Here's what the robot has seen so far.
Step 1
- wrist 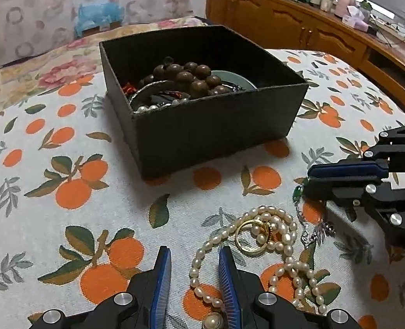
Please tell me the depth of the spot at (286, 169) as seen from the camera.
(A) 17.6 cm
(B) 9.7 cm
A
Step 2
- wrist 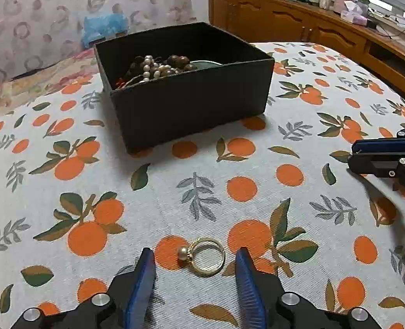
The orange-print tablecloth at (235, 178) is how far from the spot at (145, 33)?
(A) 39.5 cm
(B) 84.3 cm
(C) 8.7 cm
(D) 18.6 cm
D
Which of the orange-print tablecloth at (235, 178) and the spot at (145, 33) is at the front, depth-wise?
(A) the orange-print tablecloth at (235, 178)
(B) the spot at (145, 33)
A
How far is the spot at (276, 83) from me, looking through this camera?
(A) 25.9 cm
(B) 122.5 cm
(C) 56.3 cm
A
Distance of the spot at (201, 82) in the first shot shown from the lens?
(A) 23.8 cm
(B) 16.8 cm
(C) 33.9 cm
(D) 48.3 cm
B
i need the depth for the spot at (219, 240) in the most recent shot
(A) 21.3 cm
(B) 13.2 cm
B
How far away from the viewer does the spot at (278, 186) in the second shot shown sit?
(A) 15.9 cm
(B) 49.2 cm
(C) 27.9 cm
A
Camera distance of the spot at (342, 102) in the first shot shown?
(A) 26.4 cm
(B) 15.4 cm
A
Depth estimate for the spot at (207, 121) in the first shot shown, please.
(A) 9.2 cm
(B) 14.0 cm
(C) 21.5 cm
B
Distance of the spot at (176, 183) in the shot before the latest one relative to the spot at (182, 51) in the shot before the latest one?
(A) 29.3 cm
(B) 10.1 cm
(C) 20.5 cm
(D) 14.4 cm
D
